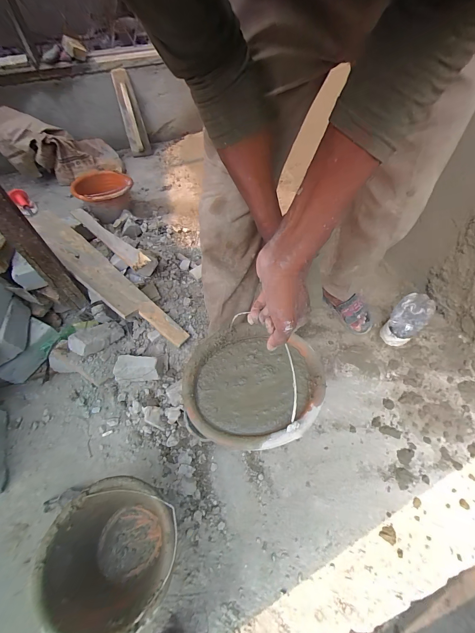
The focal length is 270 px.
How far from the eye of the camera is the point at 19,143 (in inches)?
56.46

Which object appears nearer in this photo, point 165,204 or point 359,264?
point 359,264

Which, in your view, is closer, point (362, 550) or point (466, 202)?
point (362, 550)

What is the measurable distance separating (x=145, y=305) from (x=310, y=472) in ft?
2.293

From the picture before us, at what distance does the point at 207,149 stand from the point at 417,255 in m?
0.895

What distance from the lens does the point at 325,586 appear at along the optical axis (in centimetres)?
61.7

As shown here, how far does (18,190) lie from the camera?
4.815 ft

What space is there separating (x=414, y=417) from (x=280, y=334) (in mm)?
739

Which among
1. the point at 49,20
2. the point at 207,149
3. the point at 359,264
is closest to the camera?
the point at 207,149

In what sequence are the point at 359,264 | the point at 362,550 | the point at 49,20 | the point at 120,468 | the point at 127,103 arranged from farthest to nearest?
the point at 127,103 > the point at 49,20 > the point at 359,264 > the point at 120,468 > the point at 362,550

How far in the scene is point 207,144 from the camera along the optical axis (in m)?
0.452

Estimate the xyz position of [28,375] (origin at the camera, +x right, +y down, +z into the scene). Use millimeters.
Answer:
(-669, 190, 871)

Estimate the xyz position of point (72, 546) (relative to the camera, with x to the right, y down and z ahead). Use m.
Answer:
(-0.344, 0.480, 0.567)

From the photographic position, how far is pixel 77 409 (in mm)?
835

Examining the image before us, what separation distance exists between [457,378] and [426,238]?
1.585 ft

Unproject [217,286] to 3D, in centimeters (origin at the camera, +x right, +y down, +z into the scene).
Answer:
(-4.6, -6.8, 62.8)

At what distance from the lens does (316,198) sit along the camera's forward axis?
0.942 feet

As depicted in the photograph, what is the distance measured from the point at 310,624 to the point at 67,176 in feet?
6.836

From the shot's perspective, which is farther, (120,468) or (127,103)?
(127,103)

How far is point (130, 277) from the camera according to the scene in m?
0.959

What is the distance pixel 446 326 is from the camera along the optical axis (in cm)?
100.3

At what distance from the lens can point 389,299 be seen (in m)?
1.071

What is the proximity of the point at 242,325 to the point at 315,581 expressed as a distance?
0.614m
